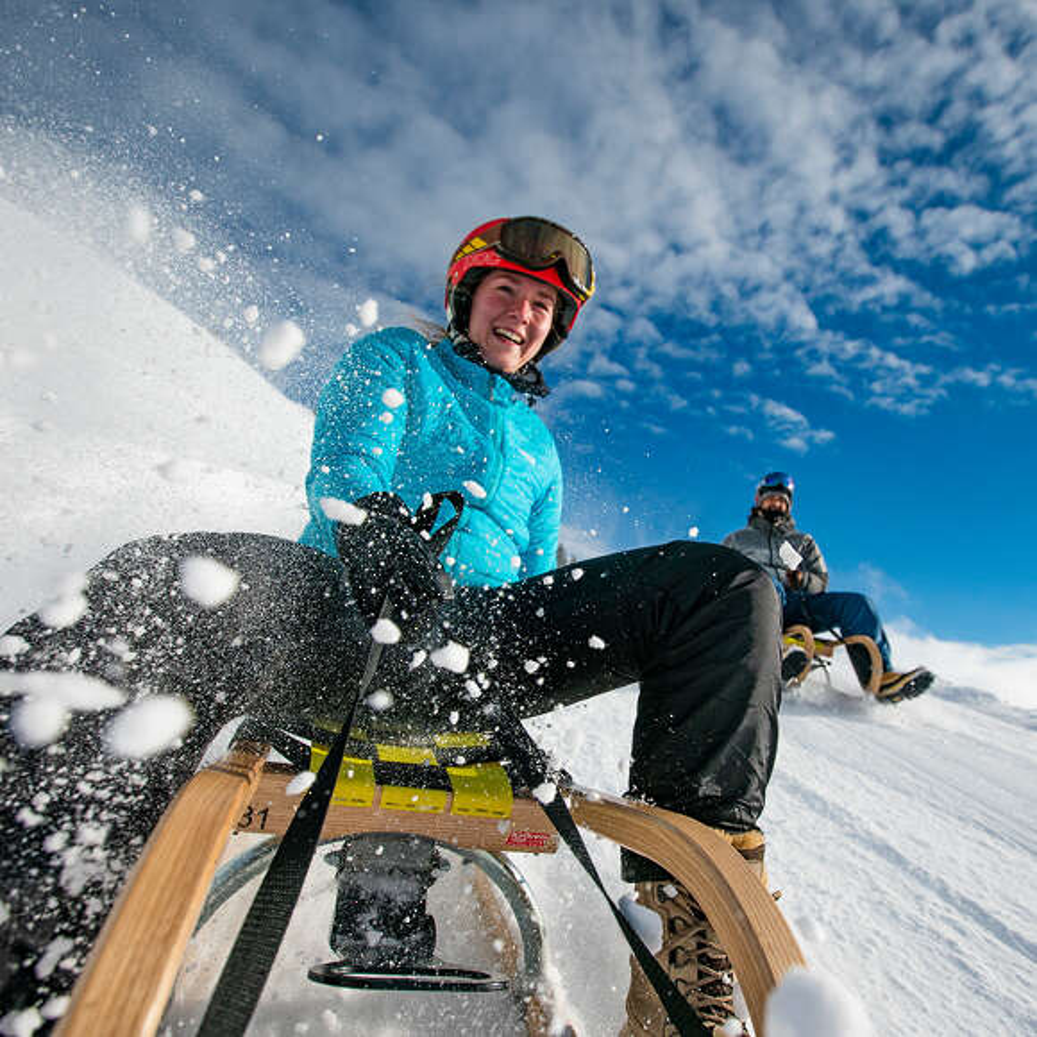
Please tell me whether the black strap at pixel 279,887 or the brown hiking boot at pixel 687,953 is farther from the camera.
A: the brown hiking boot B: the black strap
A
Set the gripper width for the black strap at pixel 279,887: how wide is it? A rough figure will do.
24 mm.
